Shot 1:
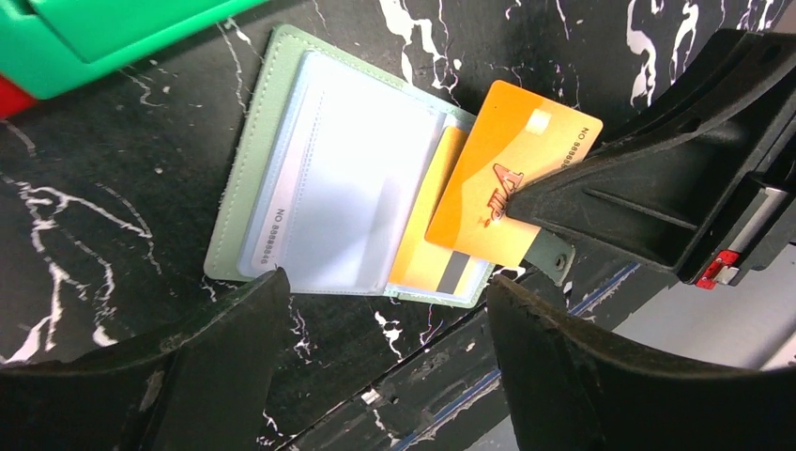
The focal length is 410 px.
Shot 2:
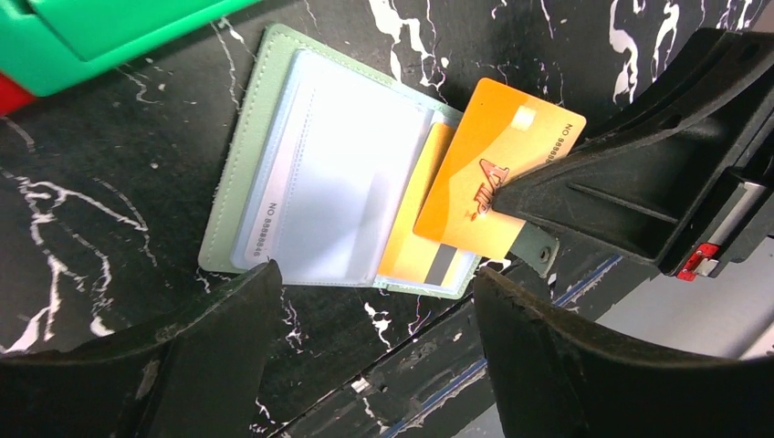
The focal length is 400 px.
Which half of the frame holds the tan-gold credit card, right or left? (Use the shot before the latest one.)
right
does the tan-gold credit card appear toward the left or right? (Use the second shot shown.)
right
